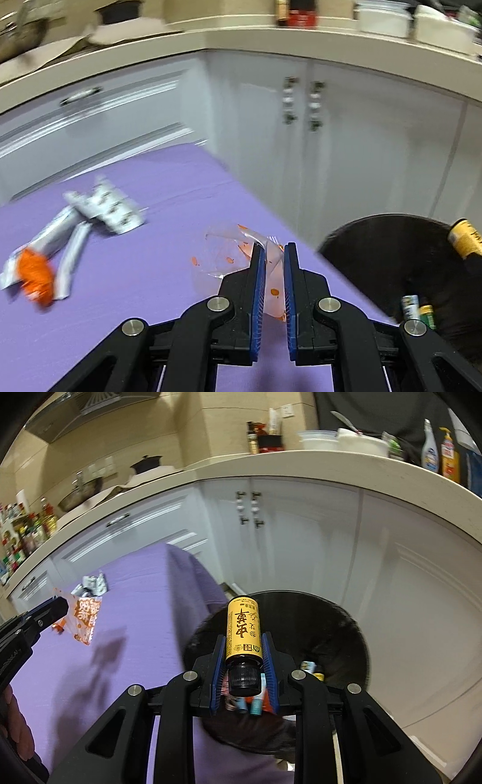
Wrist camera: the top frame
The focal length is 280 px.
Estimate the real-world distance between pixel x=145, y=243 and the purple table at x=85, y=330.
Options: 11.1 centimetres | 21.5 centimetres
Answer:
11.1 centimetres
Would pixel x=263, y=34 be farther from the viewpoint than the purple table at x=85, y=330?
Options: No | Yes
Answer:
Yes
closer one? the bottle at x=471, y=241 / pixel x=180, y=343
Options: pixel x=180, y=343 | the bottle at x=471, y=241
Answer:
pixel x=180, y=343
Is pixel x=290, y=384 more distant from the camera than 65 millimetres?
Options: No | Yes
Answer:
Yes
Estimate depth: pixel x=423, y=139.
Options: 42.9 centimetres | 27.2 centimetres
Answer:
42.9 centimetres
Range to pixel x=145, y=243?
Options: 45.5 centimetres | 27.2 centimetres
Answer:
27.2 centimetres
